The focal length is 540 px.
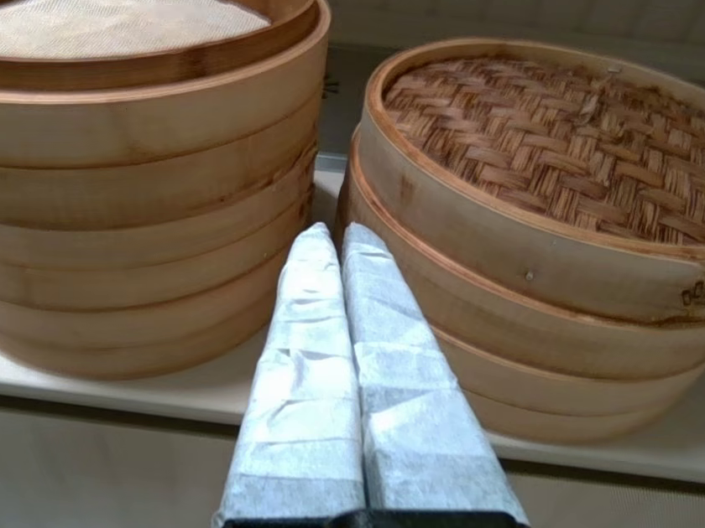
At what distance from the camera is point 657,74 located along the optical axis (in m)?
0.414

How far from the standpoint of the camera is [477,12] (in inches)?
29.43

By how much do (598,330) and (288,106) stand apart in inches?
7.71

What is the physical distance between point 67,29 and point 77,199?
0.164m

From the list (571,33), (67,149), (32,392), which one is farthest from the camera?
(571,33)

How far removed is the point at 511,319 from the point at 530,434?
0.095 metres

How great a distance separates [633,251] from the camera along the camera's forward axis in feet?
0.855

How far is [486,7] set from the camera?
2.440ft

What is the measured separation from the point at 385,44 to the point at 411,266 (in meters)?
0.540

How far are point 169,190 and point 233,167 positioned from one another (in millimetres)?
35

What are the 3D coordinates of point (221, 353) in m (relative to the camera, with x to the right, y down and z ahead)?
(-0.088, 0.060, 0.358)

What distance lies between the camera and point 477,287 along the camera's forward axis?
29.3 centimetres

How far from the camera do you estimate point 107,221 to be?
0.250 meters

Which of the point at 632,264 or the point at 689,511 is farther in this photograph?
the point at 689,511

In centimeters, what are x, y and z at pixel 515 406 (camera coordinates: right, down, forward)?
(9.5, 8.4, 33.3)

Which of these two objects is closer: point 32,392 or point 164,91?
point 164,91

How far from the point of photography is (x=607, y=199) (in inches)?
11.57

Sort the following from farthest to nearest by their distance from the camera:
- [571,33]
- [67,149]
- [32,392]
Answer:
[571,33]
[32,392]
[67,149]

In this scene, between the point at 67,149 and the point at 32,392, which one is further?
the point at 32,392

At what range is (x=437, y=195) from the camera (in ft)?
0.945

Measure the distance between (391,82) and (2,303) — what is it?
0.286 meters

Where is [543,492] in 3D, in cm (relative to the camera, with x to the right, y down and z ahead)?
(12.4, 15.0, 37.3)

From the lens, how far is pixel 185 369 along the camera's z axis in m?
0.346
